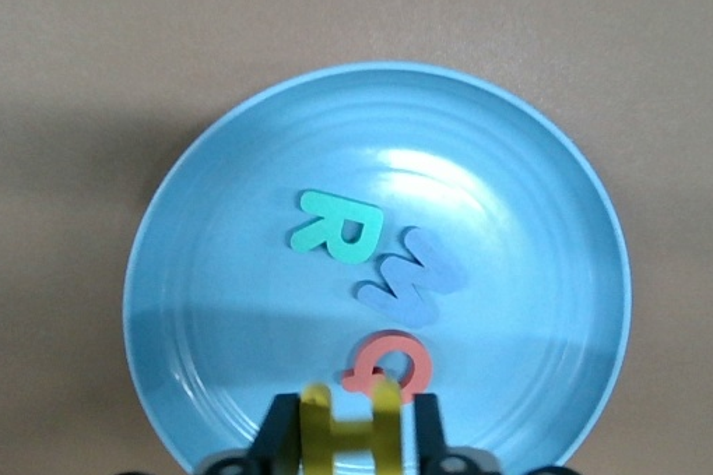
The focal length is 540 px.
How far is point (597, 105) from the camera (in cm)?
23.0
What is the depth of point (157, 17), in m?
0.206
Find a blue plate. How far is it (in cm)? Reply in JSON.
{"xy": [241, 319], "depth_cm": 22.3}
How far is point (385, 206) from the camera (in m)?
0.222
